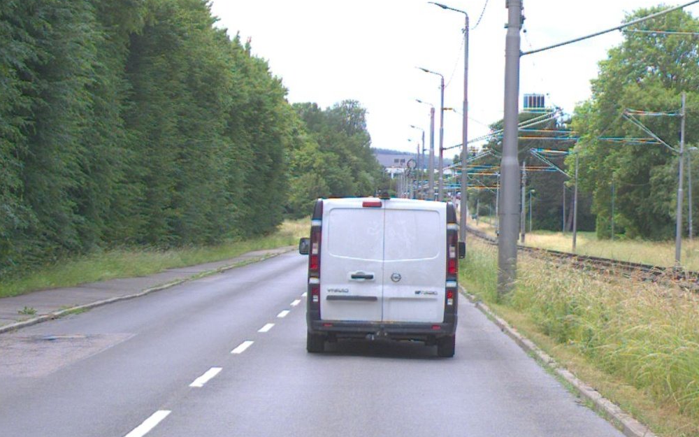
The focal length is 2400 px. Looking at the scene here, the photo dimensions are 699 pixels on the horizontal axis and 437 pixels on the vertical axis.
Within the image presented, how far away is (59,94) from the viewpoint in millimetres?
55893

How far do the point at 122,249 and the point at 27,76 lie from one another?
810 inches

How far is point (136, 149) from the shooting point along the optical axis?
7198 centimetres

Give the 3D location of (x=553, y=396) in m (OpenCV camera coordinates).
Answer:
(1.97, 1.70, 22.97)

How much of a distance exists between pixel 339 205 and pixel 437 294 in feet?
5.14

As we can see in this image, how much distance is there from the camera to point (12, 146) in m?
49.9

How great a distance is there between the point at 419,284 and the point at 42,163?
25951 mm

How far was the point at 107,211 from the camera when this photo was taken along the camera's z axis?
7217 cm

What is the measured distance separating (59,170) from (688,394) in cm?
3767

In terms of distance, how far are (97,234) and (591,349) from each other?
3988 cm

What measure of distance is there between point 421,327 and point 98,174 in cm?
4175

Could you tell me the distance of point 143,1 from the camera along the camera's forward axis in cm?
7343

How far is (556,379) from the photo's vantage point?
85.1ft

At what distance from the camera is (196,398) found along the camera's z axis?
21.5m

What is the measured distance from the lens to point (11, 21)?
48085mm

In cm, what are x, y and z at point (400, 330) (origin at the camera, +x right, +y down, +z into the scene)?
(60, 131, 2821)

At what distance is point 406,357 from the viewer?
94.9ft

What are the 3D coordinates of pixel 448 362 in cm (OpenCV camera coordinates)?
(118, 170, 2852)
